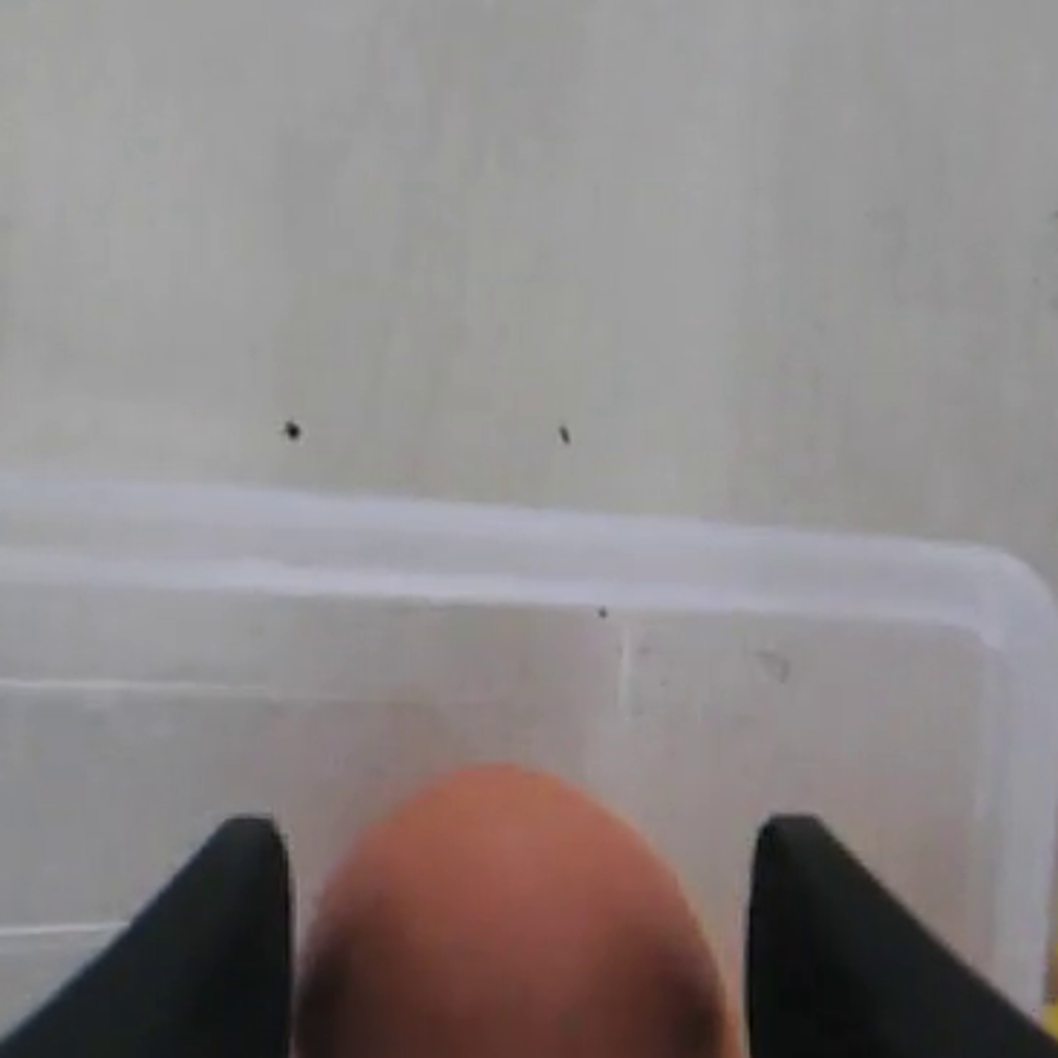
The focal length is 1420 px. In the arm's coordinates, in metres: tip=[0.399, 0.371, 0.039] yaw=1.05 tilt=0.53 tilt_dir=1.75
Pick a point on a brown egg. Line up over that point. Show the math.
Brown egg: at (520, 1050)
Going straight down, the gripper lands at: (537, 913)
Gap right in the image ≈ -0.005 m
Gap up in the image ≈ -0.007 m
Image right, in the arm's axes = (cos(yaw), sin(yaw)) = (cos(1.05), sin(1.05)) = (0.498, 0.867)
Image up, in the arm's axes = (-sin(yaw), cos(yaw)) = (-0.867, 0.498)
Move = gap right · image right + gap up · image up = -0.005 · (0.498, 0.867) + (-0.007) · (-0.867, 0.498) = (0.004, -0.008) m
Goal = tip + move = (0.399, 0.371) + (0.004, -0.008) = (0.403, 0.363) m
Distance to move = √(0.004² + (-0.008)²) = 0.009 m
Already lined up (within 0.02 m)? 0.009 < 0.02, so yes
